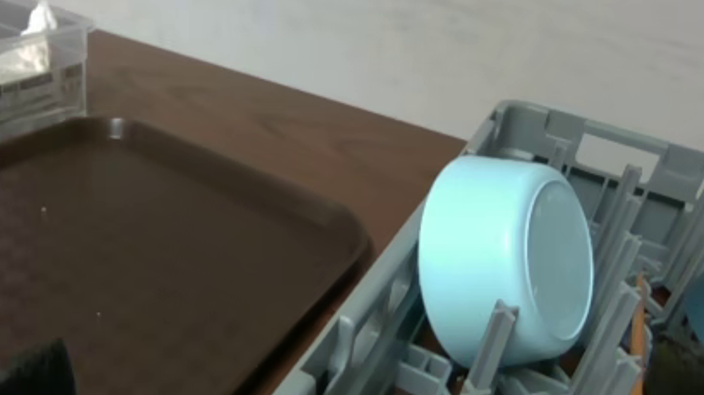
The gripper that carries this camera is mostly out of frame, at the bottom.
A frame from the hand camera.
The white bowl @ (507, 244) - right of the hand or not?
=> yes
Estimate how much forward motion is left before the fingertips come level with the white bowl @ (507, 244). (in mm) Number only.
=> 151
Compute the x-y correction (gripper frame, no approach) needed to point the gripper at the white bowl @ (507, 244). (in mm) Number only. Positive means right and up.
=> 66, -64
